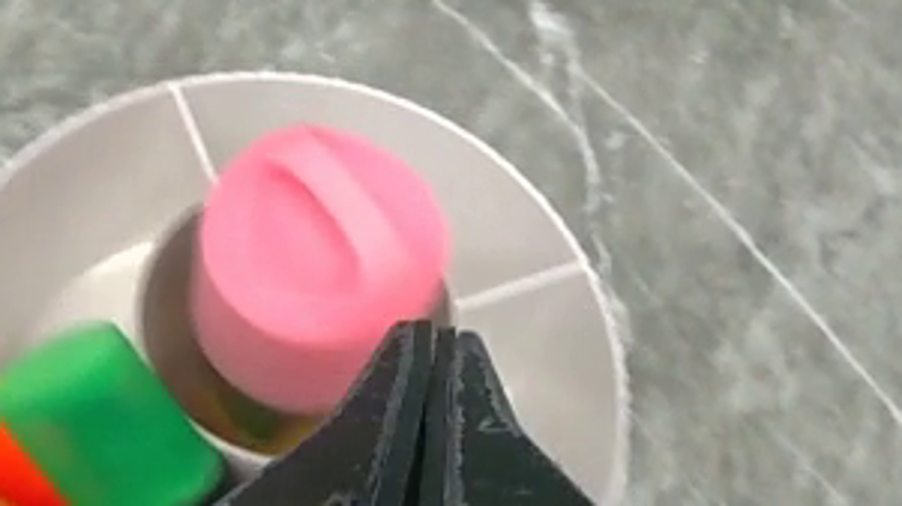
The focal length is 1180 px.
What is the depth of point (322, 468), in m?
0.095
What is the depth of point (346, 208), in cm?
19.0
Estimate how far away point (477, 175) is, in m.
0.285
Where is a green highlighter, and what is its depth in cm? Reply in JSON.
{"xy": [94, 417], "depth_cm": 19.2}
